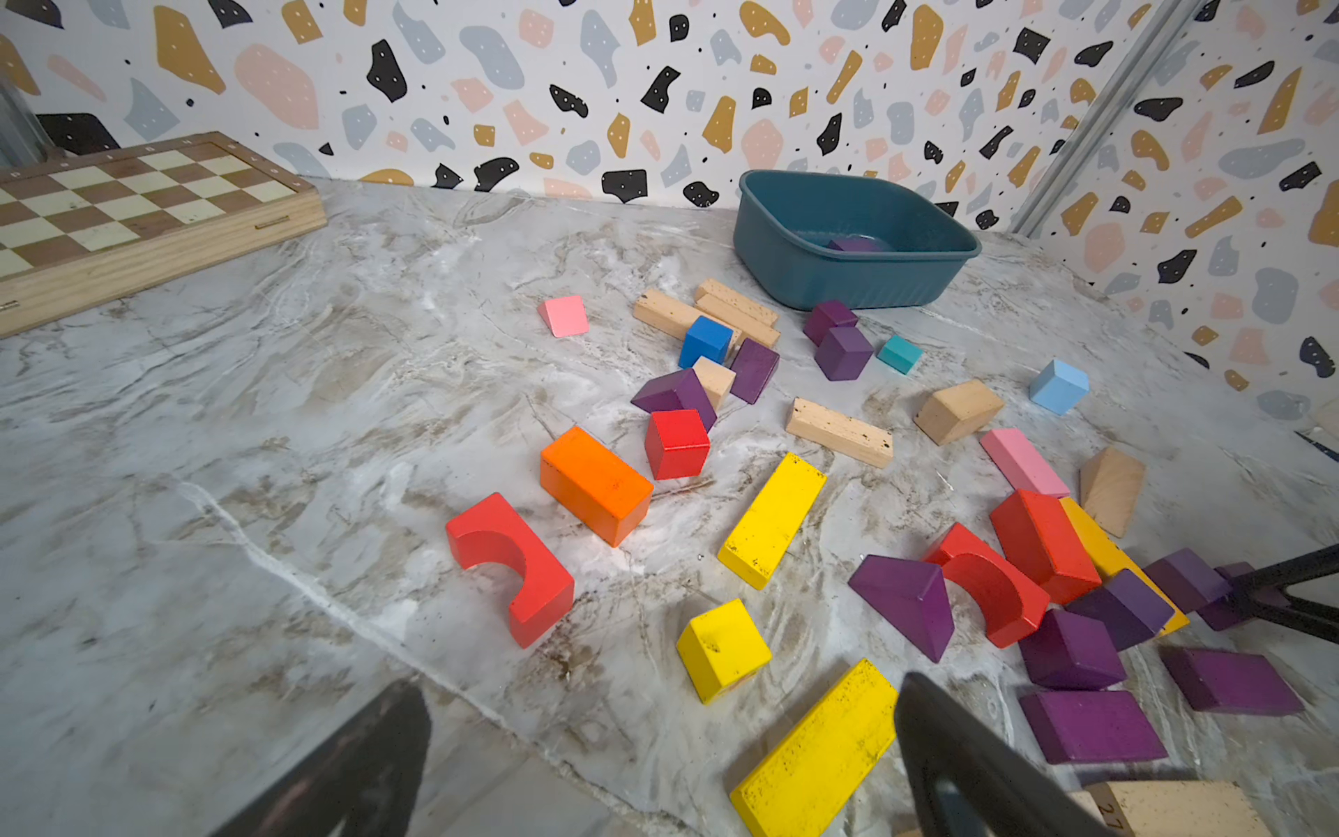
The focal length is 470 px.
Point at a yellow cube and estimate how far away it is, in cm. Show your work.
Location: (722, 646)
Endpoints: (687, 669), (756, 628)
Size in pixels = sqrt((756 - 687)**2 + (669 - 628)**2) = 80 px
Actual size ~ 3.5 cm
Depth = focal length * actual size / size in pixels = 470 * 3.5 / 80 = 20.6 cm
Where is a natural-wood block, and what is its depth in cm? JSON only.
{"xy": [959, 408], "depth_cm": 35.0}
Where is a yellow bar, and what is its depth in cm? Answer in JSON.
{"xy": [797, 789], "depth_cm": 18.3}
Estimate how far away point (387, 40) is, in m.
0.421
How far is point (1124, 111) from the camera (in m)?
0.660
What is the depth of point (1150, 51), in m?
0.617
